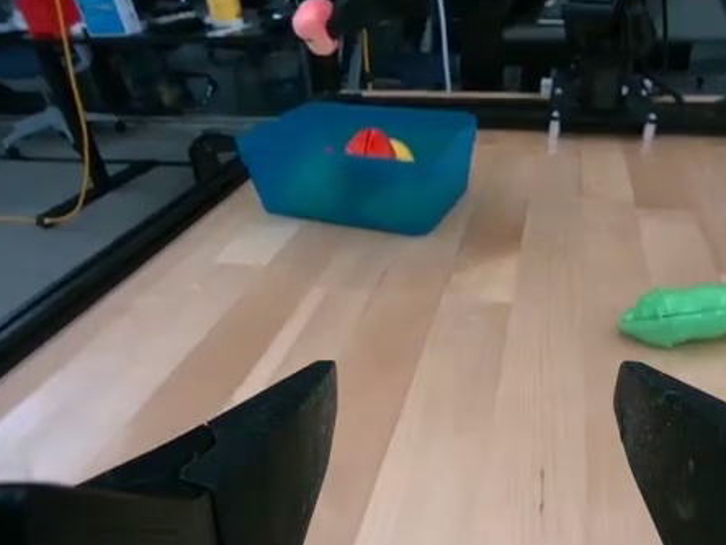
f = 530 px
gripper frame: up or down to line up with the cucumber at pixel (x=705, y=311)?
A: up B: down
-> B
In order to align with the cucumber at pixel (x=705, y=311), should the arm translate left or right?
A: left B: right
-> B
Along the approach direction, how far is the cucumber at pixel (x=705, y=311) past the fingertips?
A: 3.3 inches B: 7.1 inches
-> B
